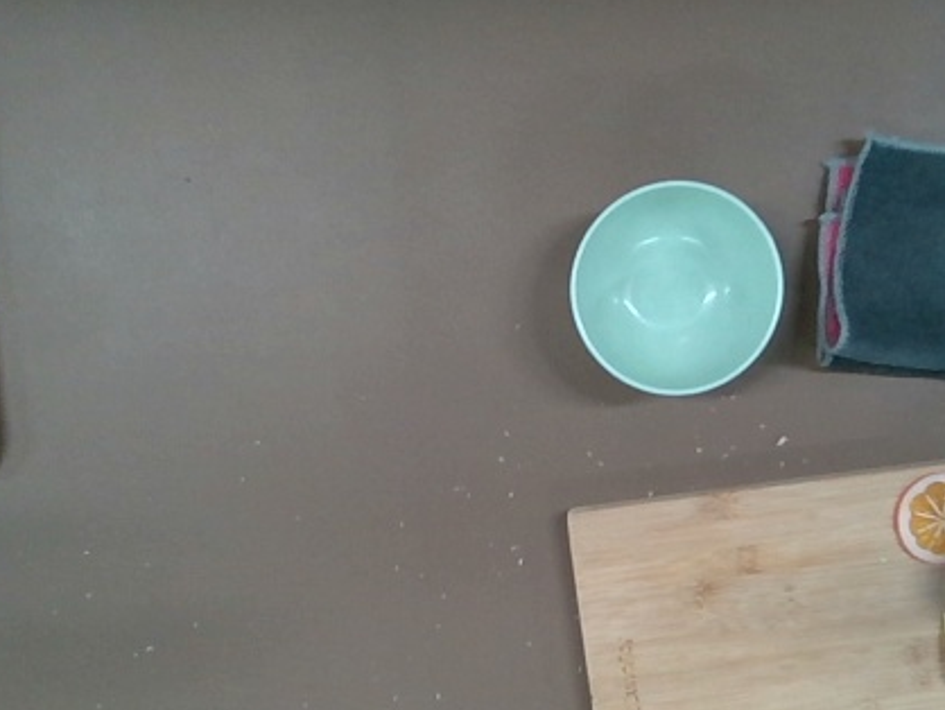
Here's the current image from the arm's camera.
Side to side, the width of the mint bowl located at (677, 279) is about 12.0 cm.
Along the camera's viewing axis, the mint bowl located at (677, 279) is 53.0 cm out.
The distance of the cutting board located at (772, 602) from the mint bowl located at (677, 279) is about 21.2 cm.
